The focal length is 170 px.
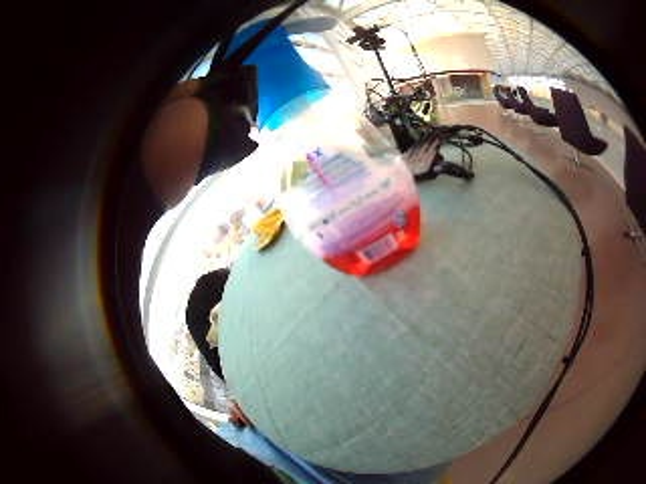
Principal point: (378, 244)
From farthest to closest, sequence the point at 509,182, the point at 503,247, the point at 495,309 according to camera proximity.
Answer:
the point at 509,182 > the point at 503,247 > the point at 495,309

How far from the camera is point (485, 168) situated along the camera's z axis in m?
0.20

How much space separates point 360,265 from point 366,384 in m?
0.10

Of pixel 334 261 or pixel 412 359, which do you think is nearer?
pixel 412 359

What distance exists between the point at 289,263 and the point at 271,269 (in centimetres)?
5.9

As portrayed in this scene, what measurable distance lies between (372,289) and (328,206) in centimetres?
8.7

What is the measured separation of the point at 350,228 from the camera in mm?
125

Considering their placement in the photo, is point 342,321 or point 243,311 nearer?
point 342,321

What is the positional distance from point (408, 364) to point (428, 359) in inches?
0.58

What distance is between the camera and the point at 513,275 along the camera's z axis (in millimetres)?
101

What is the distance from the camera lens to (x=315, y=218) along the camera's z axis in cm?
11.4

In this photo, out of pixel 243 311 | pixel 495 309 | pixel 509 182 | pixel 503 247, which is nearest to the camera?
pixel 495 309

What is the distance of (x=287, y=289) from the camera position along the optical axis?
8.30 inches

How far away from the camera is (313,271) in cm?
21.3

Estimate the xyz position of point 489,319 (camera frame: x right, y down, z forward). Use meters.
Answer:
(0.078, 0.053, 0.092)

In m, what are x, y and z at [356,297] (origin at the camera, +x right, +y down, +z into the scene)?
(-0.022, 0.052, 0.155)

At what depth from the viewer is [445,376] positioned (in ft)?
0.26

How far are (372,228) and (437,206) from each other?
99 mm

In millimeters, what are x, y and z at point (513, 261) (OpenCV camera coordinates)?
(112, 14, 107)

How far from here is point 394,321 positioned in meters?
0.12

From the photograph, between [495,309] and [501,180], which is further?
[501,180]

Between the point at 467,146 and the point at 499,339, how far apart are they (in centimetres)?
33.6

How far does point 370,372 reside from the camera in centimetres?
10.1
